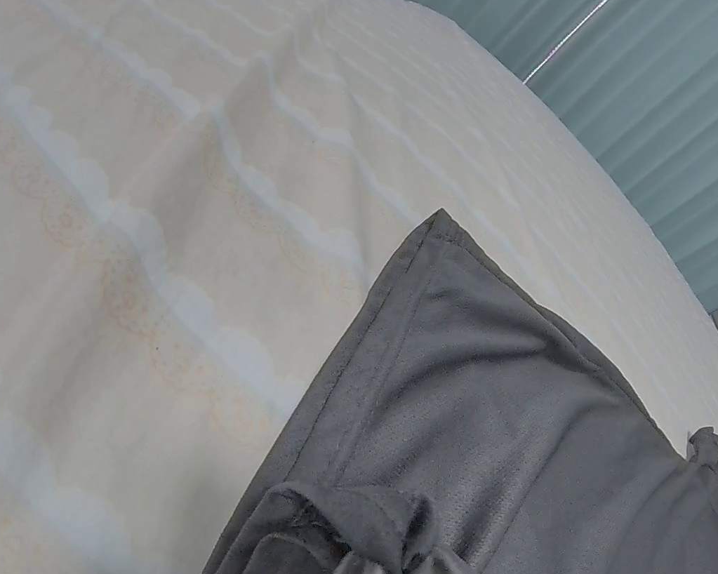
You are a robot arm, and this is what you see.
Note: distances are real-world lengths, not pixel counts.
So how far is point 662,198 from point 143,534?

175.8 cm

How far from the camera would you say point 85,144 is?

14.8 cm

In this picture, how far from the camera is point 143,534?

8.2 cm

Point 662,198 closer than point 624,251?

no

